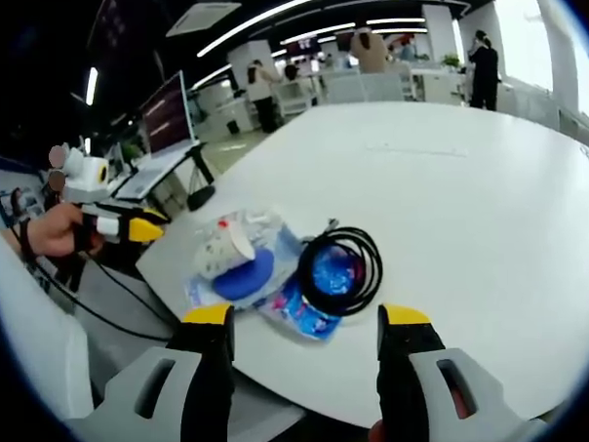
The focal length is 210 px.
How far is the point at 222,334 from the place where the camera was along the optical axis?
76mm

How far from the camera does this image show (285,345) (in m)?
0.215

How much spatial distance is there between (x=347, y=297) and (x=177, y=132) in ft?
2.062

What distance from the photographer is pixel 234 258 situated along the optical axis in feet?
0.908

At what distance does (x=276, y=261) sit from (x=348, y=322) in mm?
141

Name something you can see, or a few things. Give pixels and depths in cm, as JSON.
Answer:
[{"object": "cup", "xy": [223, 251], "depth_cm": 27.5}]

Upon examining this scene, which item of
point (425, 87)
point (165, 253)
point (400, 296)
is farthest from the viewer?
point (425, 87)

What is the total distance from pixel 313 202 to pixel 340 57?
3677 millimetres

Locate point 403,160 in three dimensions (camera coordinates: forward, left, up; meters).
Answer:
(0.427, -0.257, 0.142)

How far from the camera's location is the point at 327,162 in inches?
20.17

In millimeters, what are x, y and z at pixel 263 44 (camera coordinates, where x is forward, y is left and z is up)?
(3198, 686, 3774)

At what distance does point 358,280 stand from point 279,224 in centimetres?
18.2

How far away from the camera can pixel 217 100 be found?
152.63 inches

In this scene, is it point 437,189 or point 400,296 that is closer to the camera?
point 400,296

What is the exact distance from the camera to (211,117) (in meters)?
3.988

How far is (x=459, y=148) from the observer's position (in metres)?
0.399

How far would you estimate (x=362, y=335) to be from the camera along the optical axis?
0.654ft

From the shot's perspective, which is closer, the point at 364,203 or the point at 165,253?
the point at 364,203
